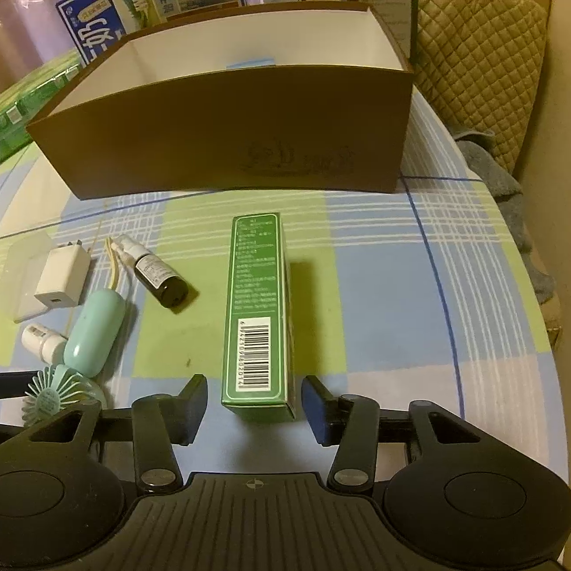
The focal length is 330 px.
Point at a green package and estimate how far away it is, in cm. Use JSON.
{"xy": [256, 389], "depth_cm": 12.5}
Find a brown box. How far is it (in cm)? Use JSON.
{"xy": [183, 103], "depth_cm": 20.6}
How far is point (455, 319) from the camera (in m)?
0.196
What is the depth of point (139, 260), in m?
0.242
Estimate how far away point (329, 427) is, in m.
0.097
